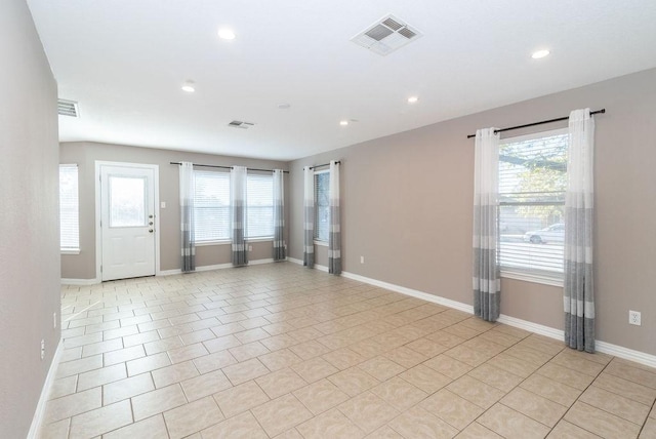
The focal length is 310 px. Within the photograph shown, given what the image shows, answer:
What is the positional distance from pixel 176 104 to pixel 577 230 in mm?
4500

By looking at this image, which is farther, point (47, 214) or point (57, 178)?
point (57, 178)

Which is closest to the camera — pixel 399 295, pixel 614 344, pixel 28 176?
pixel 28 176

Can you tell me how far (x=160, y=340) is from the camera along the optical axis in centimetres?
327

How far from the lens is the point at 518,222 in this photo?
3.61 metres

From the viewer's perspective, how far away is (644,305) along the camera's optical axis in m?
2.76

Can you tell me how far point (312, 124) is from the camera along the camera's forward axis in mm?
4496

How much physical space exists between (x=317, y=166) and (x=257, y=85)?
12.3 ft

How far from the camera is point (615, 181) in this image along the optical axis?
115 inches

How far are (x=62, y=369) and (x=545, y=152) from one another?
5.17 metres

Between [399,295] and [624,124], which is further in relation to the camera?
[399,295]

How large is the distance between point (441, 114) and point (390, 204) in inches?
65.6

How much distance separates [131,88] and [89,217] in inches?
143

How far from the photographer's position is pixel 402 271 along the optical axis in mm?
4988

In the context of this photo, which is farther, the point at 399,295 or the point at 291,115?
the point at 399,295

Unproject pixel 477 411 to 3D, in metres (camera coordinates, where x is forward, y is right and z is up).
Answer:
(2.13, 1.03, -1.33)

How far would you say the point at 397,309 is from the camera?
4254 millimetres

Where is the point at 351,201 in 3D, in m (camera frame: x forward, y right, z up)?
(6.00, 0.45, 0.35)

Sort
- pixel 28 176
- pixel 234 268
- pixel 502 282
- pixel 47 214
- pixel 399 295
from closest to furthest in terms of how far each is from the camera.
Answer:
pixel 28 176, pixel 47 214, pixel 502 282, pixel 399 295, pixel 234 268

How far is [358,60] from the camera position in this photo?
256 centimetres

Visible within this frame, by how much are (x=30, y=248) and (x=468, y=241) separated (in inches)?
169

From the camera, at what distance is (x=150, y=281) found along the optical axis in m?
5.81

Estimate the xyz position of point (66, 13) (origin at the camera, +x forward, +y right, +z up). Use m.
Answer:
(1.97, -1.68, 1.32)
